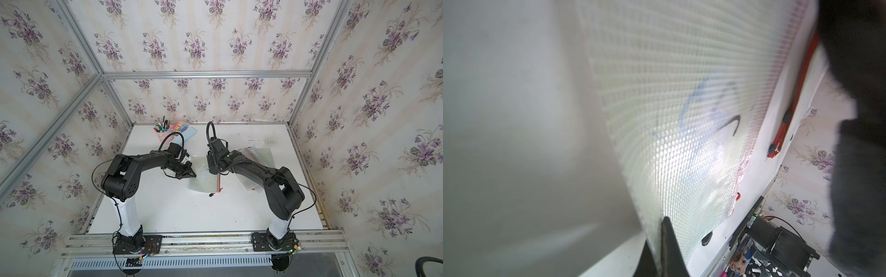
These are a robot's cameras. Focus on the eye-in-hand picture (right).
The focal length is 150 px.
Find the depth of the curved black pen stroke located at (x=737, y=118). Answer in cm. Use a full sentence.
The camera is separated from the curved black pen stroke located at (x=737, y=118) by 11.1 centimeters.
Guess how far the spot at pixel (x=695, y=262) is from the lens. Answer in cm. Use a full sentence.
The spot at pixel (x=695, y=262) appears at a camera distance of 22.2 centimeters.
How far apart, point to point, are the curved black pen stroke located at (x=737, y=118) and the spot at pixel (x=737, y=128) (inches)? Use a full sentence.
The estimated distance from the spot at pixel (x=737, y=128) to the curved black pen stroke located at (x=737, y=118) is 0.3 inches.
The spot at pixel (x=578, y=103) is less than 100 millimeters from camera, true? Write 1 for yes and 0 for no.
1
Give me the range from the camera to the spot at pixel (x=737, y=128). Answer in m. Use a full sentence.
The spot at pixel (x=737, y=128) appears at a camera distance of 0.117 meters.
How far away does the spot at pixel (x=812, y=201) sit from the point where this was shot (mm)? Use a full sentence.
In camera coordinates, the spot at pixel (x=812, y=201) has a depth of 625 millimeters.
